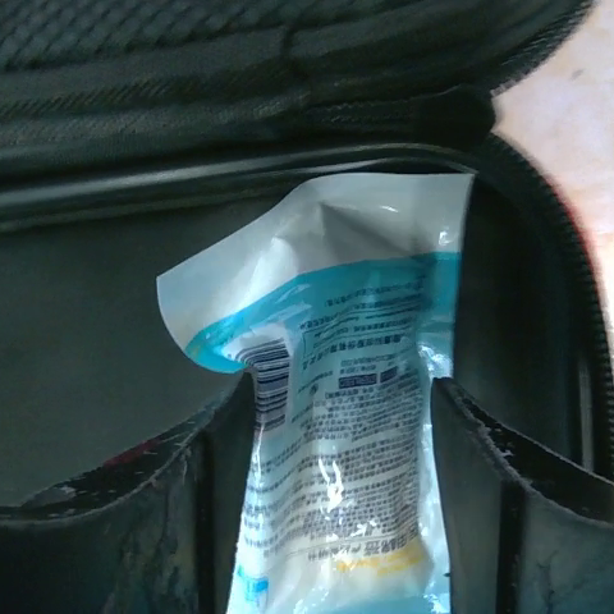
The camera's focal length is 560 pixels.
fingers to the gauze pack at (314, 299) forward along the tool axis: 0.023m
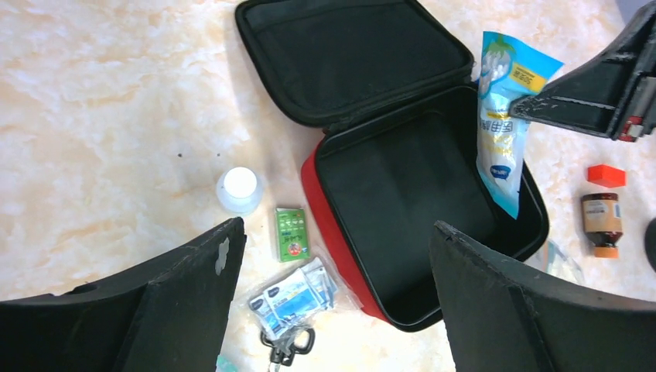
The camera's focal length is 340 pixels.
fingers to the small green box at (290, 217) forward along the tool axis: 0.144m
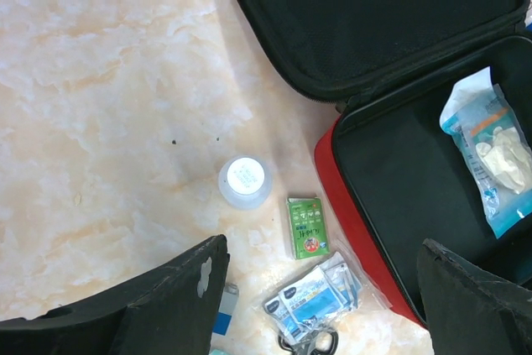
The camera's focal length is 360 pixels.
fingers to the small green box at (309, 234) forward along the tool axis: 0.130m
